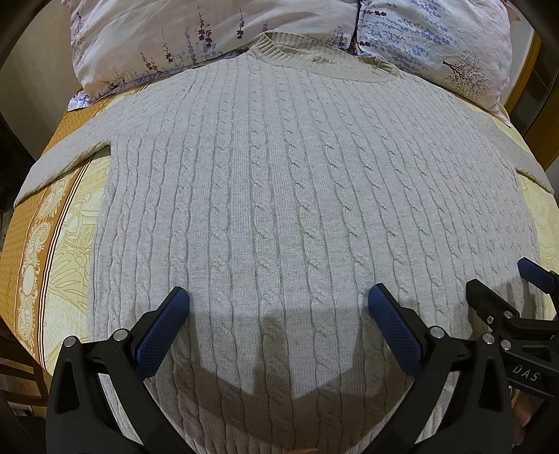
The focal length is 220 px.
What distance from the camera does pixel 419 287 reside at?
0.357ft

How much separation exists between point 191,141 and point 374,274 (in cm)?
16.7

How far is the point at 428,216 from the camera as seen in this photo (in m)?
0.131

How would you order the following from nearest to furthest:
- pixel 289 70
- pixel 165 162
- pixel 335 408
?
pixel 335 408
pixel 165 162
pixel 289 70

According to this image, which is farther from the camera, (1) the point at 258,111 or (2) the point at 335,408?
(1) the point at 258,111

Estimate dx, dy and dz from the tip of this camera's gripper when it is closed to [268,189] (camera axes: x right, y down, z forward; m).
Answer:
(-0.007, -0.059, 0.008)

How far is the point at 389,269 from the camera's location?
11.5cm

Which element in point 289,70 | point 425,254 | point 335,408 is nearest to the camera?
point 335,408

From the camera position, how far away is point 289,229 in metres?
0.126

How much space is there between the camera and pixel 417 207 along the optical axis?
134 mm

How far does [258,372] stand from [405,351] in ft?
0.232

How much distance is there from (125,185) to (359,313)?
0.189m

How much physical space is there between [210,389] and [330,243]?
0.107 meters

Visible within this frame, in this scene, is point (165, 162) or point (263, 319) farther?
point (165, 162)

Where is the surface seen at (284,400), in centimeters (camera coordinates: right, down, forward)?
(0.3, 8.9, 8.4)

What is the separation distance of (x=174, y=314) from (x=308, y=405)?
83 mm

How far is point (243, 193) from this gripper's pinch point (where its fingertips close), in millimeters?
61

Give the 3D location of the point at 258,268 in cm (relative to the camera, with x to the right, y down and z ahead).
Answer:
(-1.1, 2.2, 11.6)

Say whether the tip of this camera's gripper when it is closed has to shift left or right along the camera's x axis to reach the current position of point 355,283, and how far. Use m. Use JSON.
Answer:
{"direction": "right", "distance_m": 0.043}

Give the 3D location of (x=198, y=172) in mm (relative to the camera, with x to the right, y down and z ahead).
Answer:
(-58, -40, 145)

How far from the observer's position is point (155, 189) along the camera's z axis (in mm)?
138

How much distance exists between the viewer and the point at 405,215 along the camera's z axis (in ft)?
0.429

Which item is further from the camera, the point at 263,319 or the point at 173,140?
the point at 173,140

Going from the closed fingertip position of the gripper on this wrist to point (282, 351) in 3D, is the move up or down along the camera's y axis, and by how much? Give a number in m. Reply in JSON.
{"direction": "down", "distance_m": 0.028}

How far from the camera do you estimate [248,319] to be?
10.4 centimetres

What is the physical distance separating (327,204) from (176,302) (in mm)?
104

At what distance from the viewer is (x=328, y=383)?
0.088 metres
